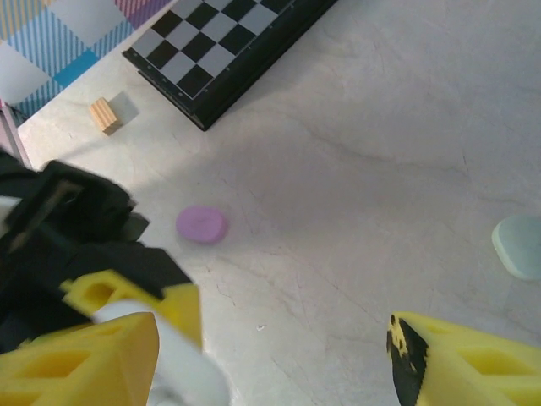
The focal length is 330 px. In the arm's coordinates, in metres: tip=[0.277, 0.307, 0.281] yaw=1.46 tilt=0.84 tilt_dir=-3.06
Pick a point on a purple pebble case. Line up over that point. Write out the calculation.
Purple pebble case: pixel (201, 225)
Going straight down, the gripper lands at: (327, 329)
Error right in the image ≈ -0.133 m
Error up in the image ≈ 0.114 m
Image right, in the arm's axes = (cos(yaw), sin(yaw)) = (cos(1.46), sin(1.46)) = (0.111, 0.994)
Image up, in the arm's axes = (-sin(yaw), cos(yaw)) = (-0.994, 0.111)
Move = error right × image right + error up × image up = -0.133 × (0.111, 0.994) + 0.114 × (-0.994, 0.111) = (-0.128, -0.120) m
New position = tip + move = (0.277, 0.307) + (-0.128, -0.120) = (0.149, 0.187) m
Distance to move = √((-0.128)² + (-0.120)²) = 0.175 m
Lined up already (within 0.02 m)? 0.175 ≥ 0.02, so no
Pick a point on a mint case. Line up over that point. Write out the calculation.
Mint case: pixel (518, 244)
Going straight down, the gripper lands at: (327, 329)
Error right in the image ≈ 0.175 m
Error up in the image ≈ 0.069 m
Image right, in the arm's axes = (cos(yaw), sin(yaw)) = (cos(1.46), sin(1.46)) = (0.111, 0.994)
Image up, in the arm's axes = (-sin(yaw), cos(yaw)) = (-0.994, 0.111)
Move = error right × image right + error up × image up = 0.175 × (0.111, 0.994) + 0.069 × (-0.994, 0.111) = (-0.049, 0.182) m
New position = tip + move = (0.277, 0.307) + (-0.049, 0.182) = (0.228, 0.489) m
Distance to move = √((-0.049)² + 0.182²) = 0.188 m
Lined up already (within 0.02 m)? 0.188 ≥ 0.02, so no
